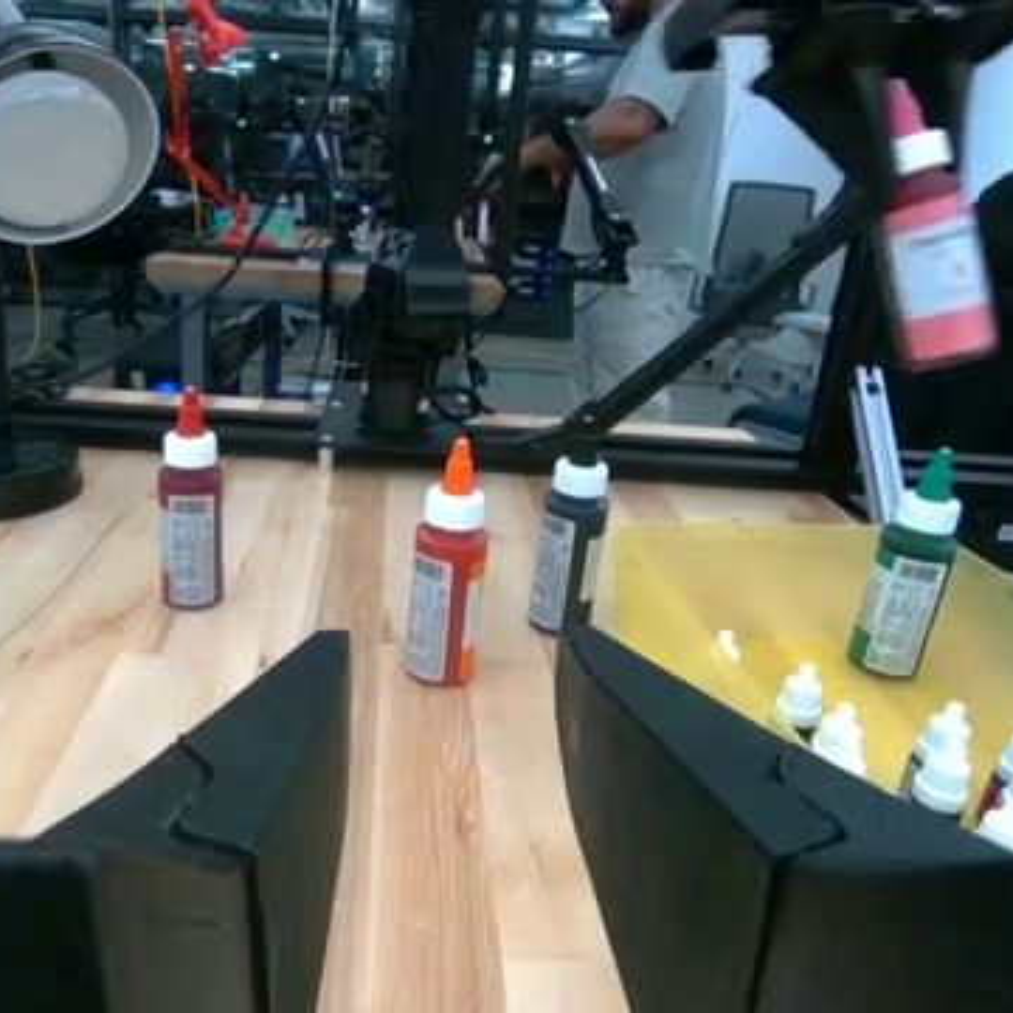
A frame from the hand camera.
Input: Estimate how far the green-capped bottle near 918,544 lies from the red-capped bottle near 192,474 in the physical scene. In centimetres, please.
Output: Straight line: 37.3cm.
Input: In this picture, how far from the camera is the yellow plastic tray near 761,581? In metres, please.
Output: It's 0.497m away.
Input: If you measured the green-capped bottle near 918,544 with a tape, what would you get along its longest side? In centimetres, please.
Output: Around 12.1cm, longest side.
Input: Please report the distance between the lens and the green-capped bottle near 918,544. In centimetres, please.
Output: It's about 45.7cm away.
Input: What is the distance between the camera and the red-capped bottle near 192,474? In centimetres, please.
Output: 48.1cm or so.
